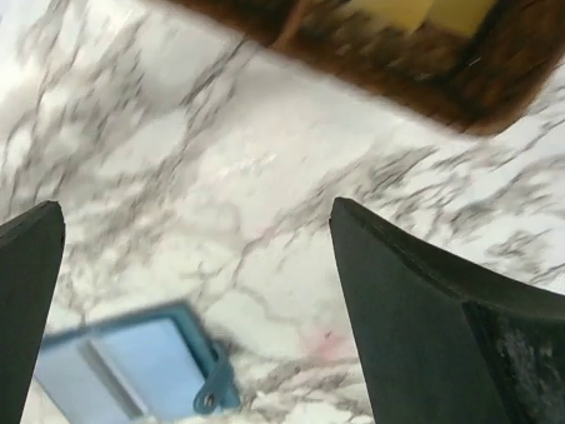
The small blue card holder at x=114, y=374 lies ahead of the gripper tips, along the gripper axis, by 1.1 in.
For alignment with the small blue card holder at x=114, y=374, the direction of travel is left.
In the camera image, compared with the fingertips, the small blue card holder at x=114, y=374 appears lower.
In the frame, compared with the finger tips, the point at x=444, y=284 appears lower.
